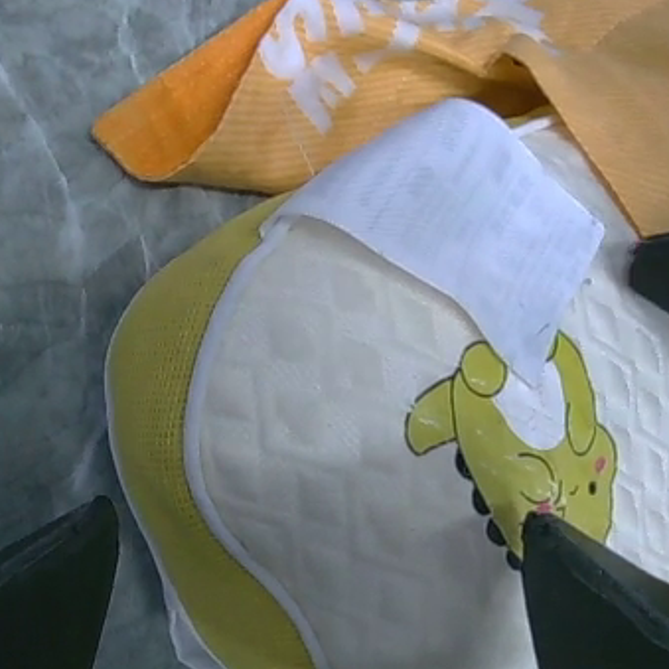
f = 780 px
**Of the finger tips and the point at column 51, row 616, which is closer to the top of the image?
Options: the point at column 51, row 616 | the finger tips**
the finger tips

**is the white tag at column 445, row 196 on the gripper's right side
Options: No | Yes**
Yes

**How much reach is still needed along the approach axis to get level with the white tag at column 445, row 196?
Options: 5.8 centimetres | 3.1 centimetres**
5.8 centimetres

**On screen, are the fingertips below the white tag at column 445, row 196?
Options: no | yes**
yes

